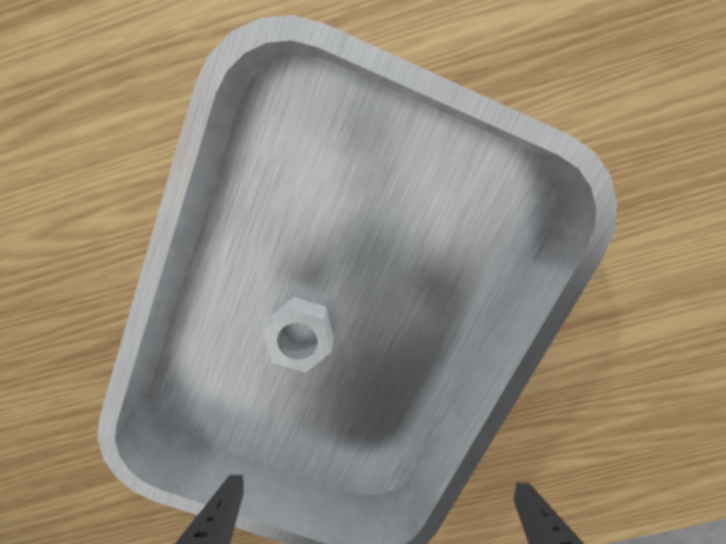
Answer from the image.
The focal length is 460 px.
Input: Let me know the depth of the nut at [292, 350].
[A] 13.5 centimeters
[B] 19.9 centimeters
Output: B
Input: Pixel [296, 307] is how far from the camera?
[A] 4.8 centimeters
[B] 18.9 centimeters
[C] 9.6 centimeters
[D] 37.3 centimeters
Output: B
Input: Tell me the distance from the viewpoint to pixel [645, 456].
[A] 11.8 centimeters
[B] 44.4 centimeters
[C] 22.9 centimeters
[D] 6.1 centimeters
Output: C
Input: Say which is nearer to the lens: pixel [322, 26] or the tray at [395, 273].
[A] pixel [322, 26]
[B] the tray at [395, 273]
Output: A
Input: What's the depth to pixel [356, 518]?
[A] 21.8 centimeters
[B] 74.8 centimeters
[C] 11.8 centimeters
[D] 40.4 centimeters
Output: A
